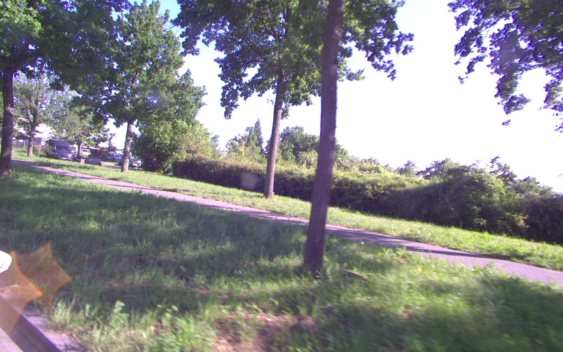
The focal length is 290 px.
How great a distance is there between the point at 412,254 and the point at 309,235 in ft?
6.78

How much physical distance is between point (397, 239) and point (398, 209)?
696 centimetres

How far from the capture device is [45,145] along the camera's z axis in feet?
160

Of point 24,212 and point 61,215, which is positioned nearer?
point 24,212

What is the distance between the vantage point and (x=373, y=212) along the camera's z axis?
48.8 feet

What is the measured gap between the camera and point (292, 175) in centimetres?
1909

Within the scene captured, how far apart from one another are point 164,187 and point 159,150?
19.1m

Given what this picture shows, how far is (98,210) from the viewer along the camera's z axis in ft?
22.1

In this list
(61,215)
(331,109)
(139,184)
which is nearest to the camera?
(331,109)

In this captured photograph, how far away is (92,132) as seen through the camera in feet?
149

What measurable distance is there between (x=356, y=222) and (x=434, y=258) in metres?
4.07

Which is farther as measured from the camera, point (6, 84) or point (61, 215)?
point (6, 84)

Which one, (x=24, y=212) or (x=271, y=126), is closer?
(x=24, y=212)

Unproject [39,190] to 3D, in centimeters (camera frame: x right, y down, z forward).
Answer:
(-734, 20, 873)

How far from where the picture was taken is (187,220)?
6.54 meters

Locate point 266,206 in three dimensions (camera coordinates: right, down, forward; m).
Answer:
(-0.60, 0.81, 10.97)

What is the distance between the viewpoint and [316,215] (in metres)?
3.76

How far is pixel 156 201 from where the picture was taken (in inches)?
340

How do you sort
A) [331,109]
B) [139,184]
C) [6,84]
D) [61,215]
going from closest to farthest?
[331,109], [61,215], [6,84], [139,184]

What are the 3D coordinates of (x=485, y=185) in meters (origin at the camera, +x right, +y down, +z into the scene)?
(8.86, 0.08, 12.66)

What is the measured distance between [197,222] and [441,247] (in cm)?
614

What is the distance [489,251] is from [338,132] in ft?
20.4

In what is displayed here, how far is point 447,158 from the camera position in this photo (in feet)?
150
